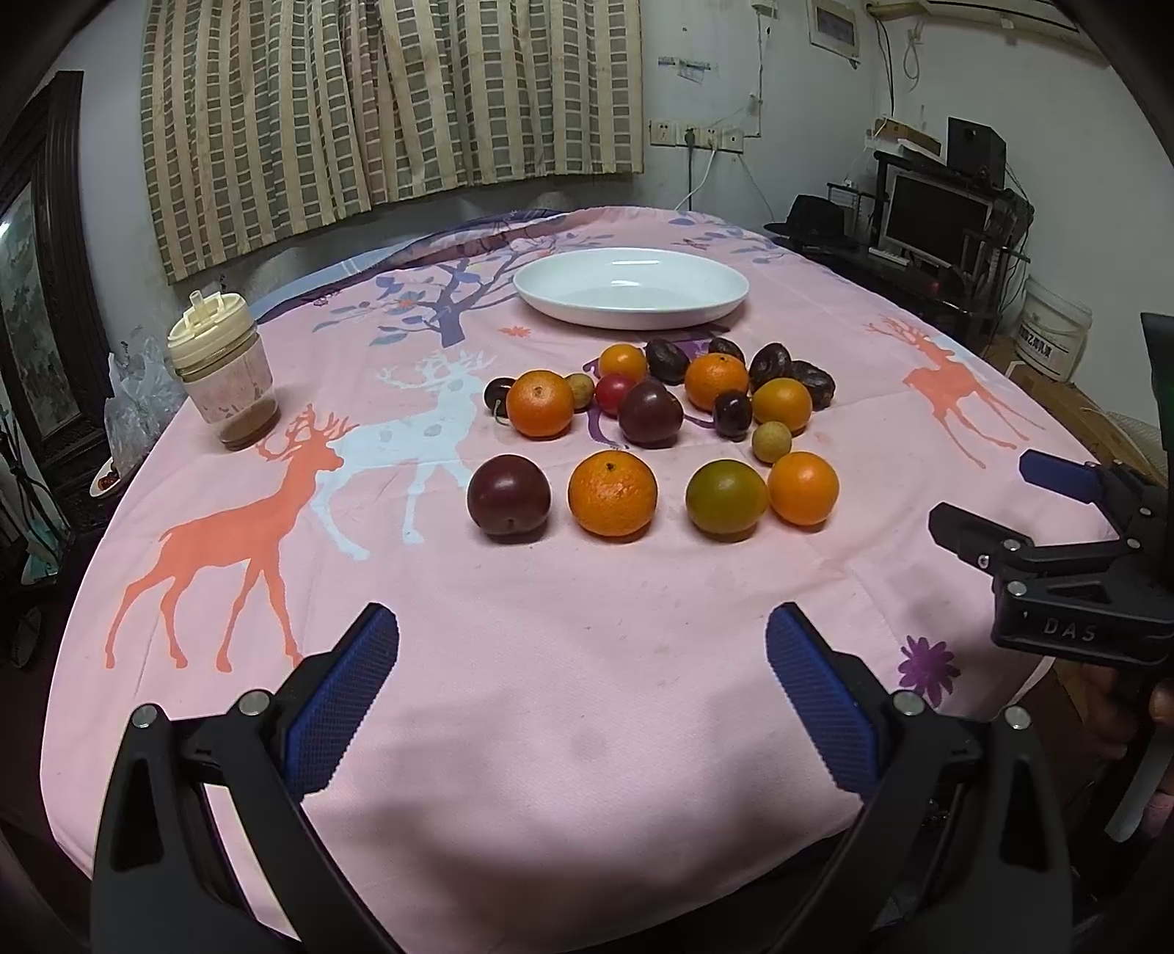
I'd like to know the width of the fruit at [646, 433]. 3.8 centimeters.
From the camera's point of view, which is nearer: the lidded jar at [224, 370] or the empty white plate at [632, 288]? The lidded jar.
